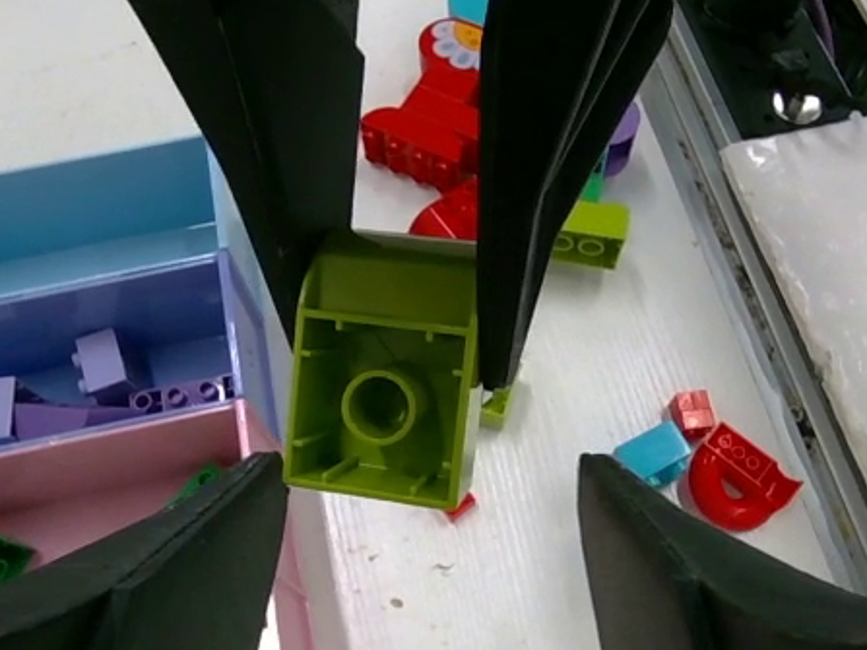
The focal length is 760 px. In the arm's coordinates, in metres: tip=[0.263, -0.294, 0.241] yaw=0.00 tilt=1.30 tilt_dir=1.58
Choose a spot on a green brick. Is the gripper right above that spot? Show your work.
Green brick: pixel (383, 425)
Spot straight below the gripper: (425, 469)
Offset right in the picture ~ -0.007 m
Offset up in the picture ~ 0.003 m
Picture right, in the arm's axes = (cos(yaw), sin(yaw)) = (cos(0.00), sin(0.00)) = (1.000, 0.000)
Picture up, in the arm's axes = (-sin(yaw), cos(yaw)) = (0.000, 1.000)
Move = offset right * picture right + offset up * picture up = -0.007 * (1.000, 0.000) + 0.003 * (0.000, 1.000) = (-0.007, 0.003) m
Goal = tip + move = (0.263, -0.294) + (-0.007, 0.003) = (0.256, -0.291) m
Length of the move = sqrt((-0.007)**2 + 0.003**2) = 0.008 m
Lined up (within 0.02 m)? 0.008 < 0.02, so yes
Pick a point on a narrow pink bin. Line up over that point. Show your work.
Narrow pink bin: pixel (55, 497)
Spot straight below the gripper: (425, 469)
Offset right in the picture ~ -0.201 m
Offset up in the picture ~ 0.055 m (as if seen from straight overhead; perspective puts the point's pixel below the landing spot)
Picture right, in the arm's axes = (cos(yaw), sin(yaw)) = (cos(0.00), sin(0.00)) = (1.000, 0.000)
Picture up, in the arm's axes = (-sin(yaw), cos(yaw)) = (0.000, 1.000)
Move = offset right * picture right + offset up * picture up = -0.201 * (1.000, 0.000) + 0.055 * (0.000, 1.000) = (-0.201, 0.055) m
Goal = tip + move = (0.263, -0.294) + (-0.201, 0.055) = (0.062, -0.239) m
Length of the move = sqrt((-0.201)**2 + 0.055**2) = 0.208 m
Lined up before the move (within 0.02 m)? 0.208 >= 0.02, so no
